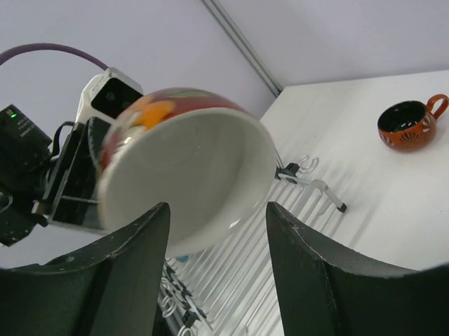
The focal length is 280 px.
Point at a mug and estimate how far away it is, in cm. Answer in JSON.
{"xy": [407, 125], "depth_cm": 46.6}
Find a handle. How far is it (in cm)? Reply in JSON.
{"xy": [438, 97], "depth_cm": 43.2}
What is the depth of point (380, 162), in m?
0.50
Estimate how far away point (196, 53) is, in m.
0.82
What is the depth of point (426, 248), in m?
0.36
